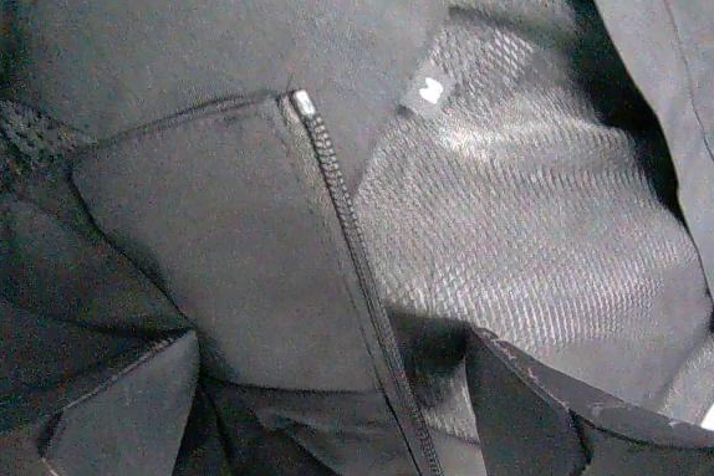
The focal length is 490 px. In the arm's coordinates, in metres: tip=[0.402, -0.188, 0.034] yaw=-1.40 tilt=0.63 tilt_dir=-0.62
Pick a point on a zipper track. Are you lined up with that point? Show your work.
Zipper track: pixel (346, 235)
Going straight down, the gripper lands at: (328, 337)
Error right in the picture ~ -0.005 m (as if seen from straight overhead; perspective puts the point's pixel right of the landing spot)
Error up in the picture ~ 0.041 m
Picture right, in the arm's axes = (cos(yaw), sin(yaw)) = (cos(-1.40), sin(-1.40)) = (0.170, -0.985)
Picture up, in the arm's axes = (-sin(yaw), cos(yaw)) = (0.985, 0.170)
Move = error right * picture right + error up * picture up = -0.005 * (0.170, -0.985) + 0.041 * (0.985, 0.170) = (0.040, 0.012) m
Target = tip + move = (0.402, -0.188) + (0.040, 0.012) = (0.442, -0.176) m
Distance to move = sqrt(0.040**2 + 0.012**2) = 0.042 m
Lined up (within 0.02 m)? 0.042 >= 0.02, so no
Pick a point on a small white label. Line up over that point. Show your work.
Small white label: pixel (427, 92)
Going straight down, the gripper lands at: (328, 337)
Error right in the picture ~ 0.032 m
Error up in the picture ~ 0.069 m
Picture right, in the arm's axes = (cos(yaw), sin(yaw)) = (cos(-1.40), sin(-1.40)) = (0.170, -0.985)
Picture up, in the arm's axes = (-sin(yaw), cos(yaw)) = (0.985, 0.170)
Move = error right * picture right + error up * picture up = 0.032 * (0.170, -0.985) + 0.069 * (0.985, 0.170) = (0.073, -0.020) m
Target = tip + move = (0.402, -0.188) + (0.073, -0.020) = (0.475, -0.208) m
Distance to move = sqrt(0.073**2 + (-0.020)**2) = 0.076 m
Lined up before moving (within 0.02 m)? 0.076 >= 0.02, so no
